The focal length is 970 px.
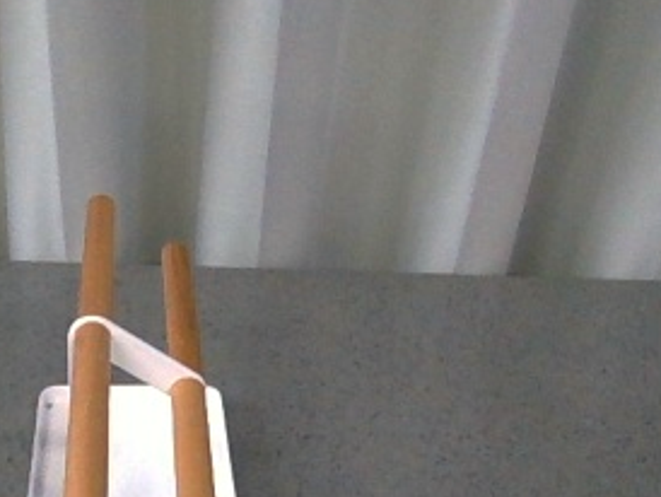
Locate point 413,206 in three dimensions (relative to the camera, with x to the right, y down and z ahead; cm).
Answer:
(6.2, -3.1, 76.8)

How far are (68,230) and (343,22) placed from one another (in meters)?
0.24

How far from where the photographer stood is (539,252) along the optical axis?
0.83m

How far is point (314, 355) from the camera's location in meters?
0.64

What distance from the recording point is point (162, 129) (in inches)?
27.71

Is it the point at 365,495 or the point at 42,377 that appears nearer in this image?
the point at 365,495

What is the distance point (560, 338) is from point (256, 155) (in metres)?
0.25

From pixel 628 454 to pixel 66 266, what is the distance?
40.7 centimetres

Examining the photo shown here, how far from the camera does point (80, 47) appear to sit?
63.1 centimetres

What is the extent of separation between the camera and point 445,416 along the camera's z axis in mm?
597

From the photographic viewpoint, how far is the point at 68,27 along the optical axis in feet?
2.03

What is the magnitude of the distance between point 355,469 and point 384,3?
322mm

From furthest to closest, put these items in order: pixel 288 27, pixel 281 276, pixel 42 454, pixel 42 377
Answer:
1. pixel 281 276
2. pixel 288 27
3. pixel 42 377
4. pixel 42 454

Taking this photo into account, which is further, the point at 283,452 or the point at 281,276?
the point at 281,276

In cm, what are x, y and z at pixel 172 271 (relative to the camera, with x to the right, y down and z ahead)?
(-8.1, 1.2, 48.9)

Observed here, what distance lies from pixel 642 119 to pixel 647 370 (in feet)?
0.61

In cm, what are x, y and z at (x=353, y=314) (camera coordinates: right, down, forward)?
(1.5, 4.8, 69.9)

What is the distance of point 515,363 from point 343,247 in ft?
0.58

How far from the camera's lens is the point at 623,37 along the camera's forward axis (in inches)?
28.77

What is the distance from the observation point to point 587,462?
1.891ft

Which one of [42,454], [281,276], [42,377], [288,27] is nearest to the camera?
[42,454]

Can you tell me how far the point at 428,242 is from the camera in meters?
0.77

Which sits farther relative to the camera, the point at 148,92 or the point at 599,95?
the point at 599,95
